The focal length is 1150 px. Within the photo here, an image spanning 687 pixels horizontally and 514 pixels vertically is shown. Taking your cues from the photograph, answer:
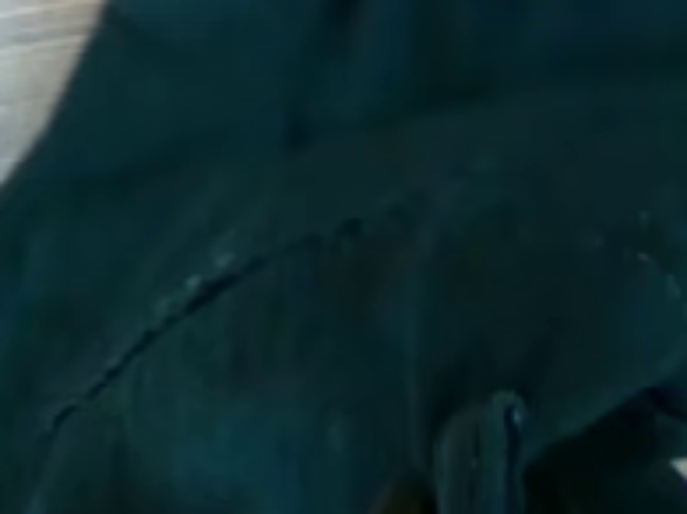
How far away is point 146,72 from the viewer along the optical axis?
0.331 metres

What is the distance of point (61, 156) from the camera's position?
0.336m

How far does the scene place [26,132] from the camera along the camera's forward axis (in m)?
0.343

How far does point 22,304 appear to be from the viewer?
33.1cm

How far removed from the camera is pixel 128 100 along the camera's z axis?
1.088ft

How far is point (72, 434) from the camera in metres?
0.315

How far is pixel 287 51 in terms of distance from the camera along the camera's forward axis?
33.1cm

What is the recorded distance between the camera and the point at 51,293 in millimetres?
329

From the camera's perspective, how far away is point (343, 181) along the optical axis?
330 millimetres
